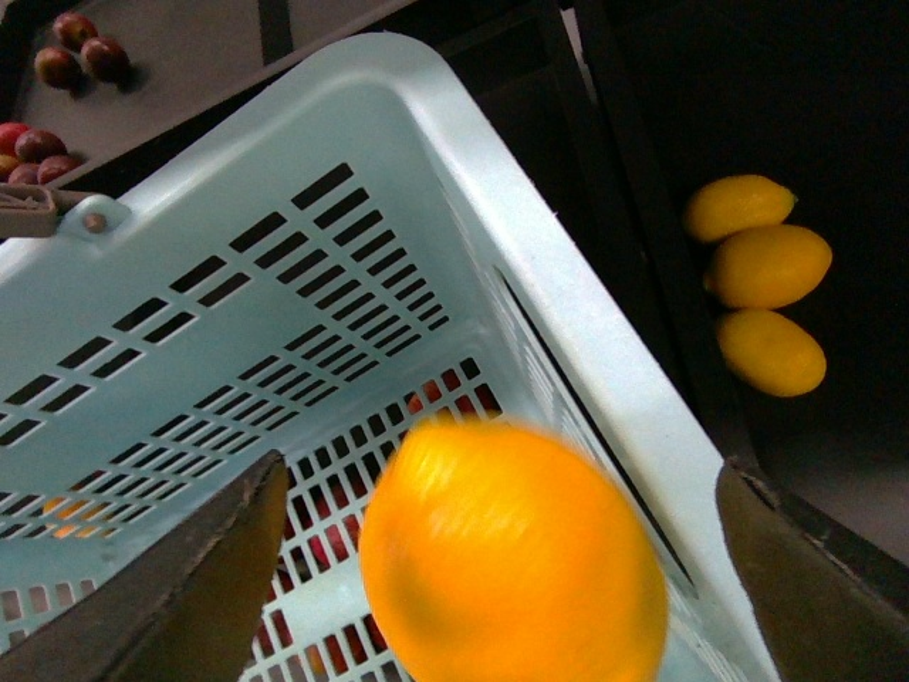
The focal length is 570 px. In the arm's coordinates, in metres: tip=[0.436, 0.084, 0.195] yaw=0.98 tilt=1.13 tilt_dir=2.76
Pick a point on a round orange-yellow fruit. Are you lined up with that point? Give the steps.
Round orange-yellow fruit: at (512, 560)
Spot straight below the gripper: (557, 530)
Error right in the picture ~ -0.010 m
Error up in the picture ~ -0.007 m
Picture right, in the arm's axes = (cos(yaw), sin(yaw)) = (cos(0.98), sin(0.98)) = (0.557, 0.830)
Picture up, in the arm's axes = (-sin(yaw), cos(yaw)) = (-0.830, 0.557)
Move = error right * picture right + error up * picture up = -0.010 * (0.557, 0.830) + (-0.007) * (-0.830, 0.557) = (0.000, -0.012) m
Target = tip + move = (0.436, 0.084) + (0.000, -0.012) = (0.436, 0.072) m
Length of the move = sqrt(0.000**2 + (-0.012)**2) = 0.012 m
Lined up (within 0.02 m)? 0.012 < 0.02, so yes
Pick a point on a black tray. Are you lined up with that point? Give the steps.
Black tray: at (852, 441)
Spot straight below the gripper: (557, 530)
Error right in the picture ~ 0.144 m
Error up in the picture ~ 0.125 m
Picture right, in the arm's axes = (cos(yaw), sin(yaw)) = (cos(0.98), sin(0.98)) = (0.557, 0.830)
Picture up, in the arm's axes = (-sin(yaw), cos(yaw)) = (-0.830, 0.557)
Move = error right * picture right + error up * picture up = 0.144 * (0.557, 0.830) + 0.125 * (-0.830, 0.557) = (-0.024, 0.189) m
Target = tip + move = (0.436, 0.084) + (-0.024, 0.189) = (0.412, 0.273) m
Length of the move = sqrt((-0.024)**2 + 0.189**2) = 0.191 m
Lined up (within 0.02 m)? 0.191 >= 0.02, so no
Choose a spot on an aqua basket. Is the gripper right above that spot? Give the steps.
Aqua basket: at (570, 299)
Spot straight below the gripper: (557, 530)
Error right in the picture ~ 0.013 m
Error up in the picture ~ 0.049 m
Picture right, in the arm's axes = (cos(yaw), sin(yaw)) = (cos(0.98), sin(0.98)) = (0.557, 0.830)
Picture up, in the arm's axes = (-sin(yaw), cos(yaw)) = (-0.830, 0.557)
Move = error right * picture right + error up * picture up = 0.013 * (0.557, 0.830) + 0.049 * (-0.830, 0.557) = (-0.033, 0.038) m
Target = tip + move = (0.436, 0.084) + (-0.033, 0.038) = (0.403, 0.122) m
Length of the move = sqrt((-0.033)**2 + 0.038**2) = 0.050 m
Lined up (within 0.02 m)? 0.050 >= 0.02, so no
